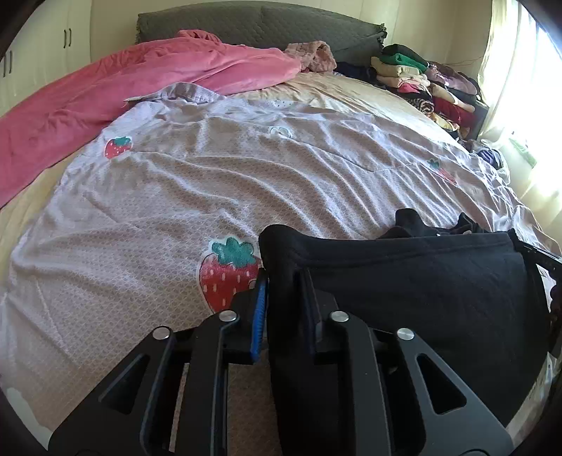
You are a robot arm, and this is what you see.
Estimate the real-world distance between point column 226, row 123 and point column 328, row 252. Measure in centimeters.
About 24.9 cm apart.
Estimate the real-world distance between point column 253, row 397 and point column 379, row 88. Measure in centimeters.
About 161.0 cm apart.
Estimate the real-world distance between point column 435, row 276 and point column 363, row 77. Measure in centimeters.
About 174.9 cm apart.
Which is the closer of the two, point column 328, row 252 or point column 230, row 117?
Point column 328, row 252 is the nearer one.
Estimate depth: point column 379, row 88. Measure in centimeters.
I'd say 114.5 cm.
